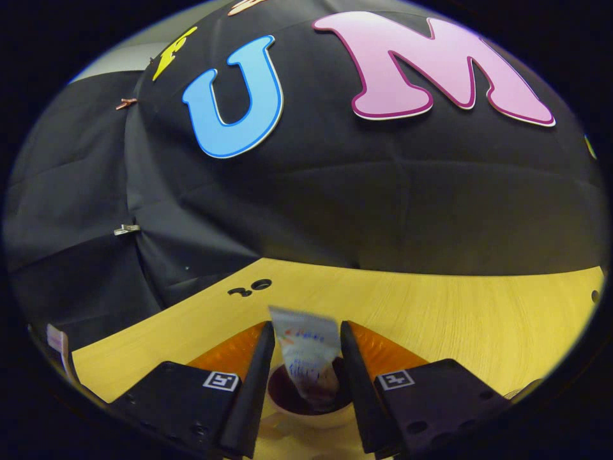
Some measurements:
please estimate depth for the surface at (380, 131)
262mm
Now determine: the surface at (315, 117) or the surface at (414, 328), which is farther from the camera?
The surface at (315, 117)
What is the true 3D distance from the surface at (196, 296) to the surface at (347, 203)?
416mm
